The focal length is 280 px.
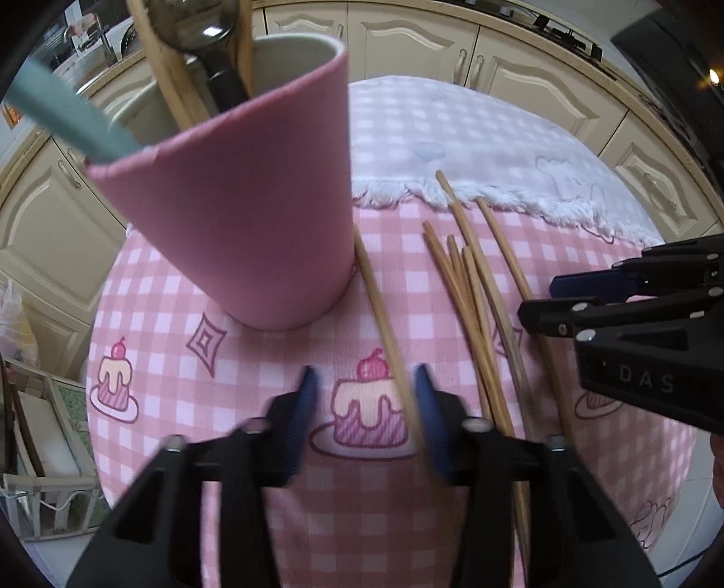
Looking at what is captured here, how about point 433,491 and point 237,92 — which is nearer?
point 237,92

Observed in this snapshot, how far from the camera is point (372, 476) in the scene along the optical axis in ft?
0.354

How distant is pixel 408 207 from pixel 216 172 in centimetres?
13.6

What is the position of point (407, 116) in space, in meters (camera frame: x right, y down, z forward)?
(0.037, -0.163, 0.203)

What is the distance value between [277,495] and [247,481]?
0.063m

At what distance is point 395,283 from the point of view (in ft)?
0.472

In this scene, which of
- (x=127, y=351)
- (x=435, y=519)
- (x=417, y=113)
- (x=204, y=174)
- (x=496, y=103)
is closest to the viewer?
(x=204, y=174)

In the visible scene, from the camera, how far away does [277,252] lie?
0.077 metres

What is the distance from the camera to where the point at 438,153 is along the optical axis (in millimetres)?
181

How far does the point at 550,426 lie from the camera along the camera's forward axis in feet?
0.377

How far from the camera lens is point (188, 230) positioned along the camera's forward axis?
0.056 meters

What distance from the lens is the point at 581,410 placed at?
0.384 ft

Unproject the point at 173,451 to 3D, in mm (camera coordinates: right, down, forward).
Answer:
(-59, 46, 62)

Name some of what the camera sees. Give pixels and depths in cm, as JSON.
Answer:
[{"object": "cup", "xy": [256, 219], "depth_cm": 6.1}]

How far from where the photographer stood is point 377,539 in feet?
0.311

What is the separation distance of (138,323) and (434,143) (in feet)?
0.802

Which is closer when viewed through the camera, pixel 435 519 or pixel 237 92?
pixel 237 92
